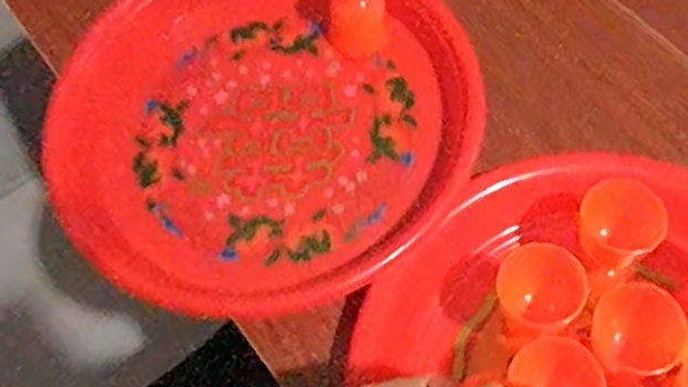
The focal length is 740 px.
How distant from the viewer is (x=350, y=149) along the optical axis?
1.488 ft

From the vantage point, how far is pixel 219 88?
19.11 inches

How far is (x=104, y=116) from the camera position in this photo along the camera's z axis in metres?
0.47

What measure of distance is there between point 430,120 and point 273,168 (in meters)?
0.10

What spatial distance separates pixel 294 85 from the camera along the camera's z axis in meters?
0.48

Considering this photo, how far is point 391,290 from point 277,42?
19.6 cm

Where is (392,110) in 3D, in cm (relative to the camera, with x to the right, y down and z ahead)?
(3.1, -5.3, 46.4)

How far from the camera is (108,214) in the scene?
44.1cm

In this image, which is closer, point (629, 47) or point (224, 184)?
point (224, 184)

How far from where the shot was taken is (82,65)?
0.48 metres

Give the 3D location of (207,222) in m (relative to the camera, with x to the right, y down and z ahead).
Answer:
(-0.079, 0.016, 0.443)

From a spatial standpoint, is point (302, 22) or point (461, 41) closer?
point (461, 41)

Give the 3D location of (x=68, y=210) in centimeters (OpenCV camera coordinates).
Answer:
(-15.6, 0.9, 43.5)

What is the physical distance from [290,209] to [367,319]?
0.09 meters

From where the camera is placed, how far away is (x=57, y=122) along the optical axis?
0.46 meters

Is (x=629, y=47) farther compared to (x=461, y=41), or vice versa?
(x=629, y=47)

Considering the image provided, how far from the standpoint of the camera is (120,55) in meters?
0.49

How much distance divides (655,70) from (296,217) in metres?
0.27

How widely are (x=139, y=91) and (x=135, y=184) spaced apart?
0.07 meters

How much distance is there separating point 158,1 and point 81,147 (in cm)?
11.1

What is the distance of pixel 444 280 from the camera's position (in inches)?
15.80
